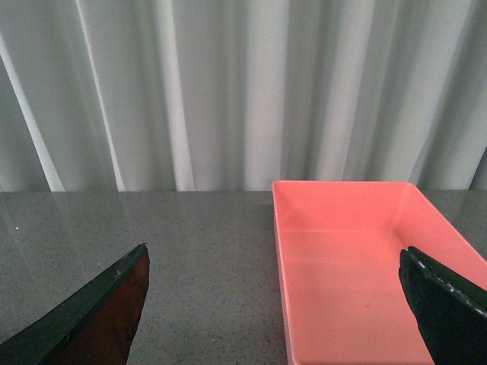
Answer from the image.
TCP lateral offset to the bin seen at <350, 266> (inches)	right: 6.6
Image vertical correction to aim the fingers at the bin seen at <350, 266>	down
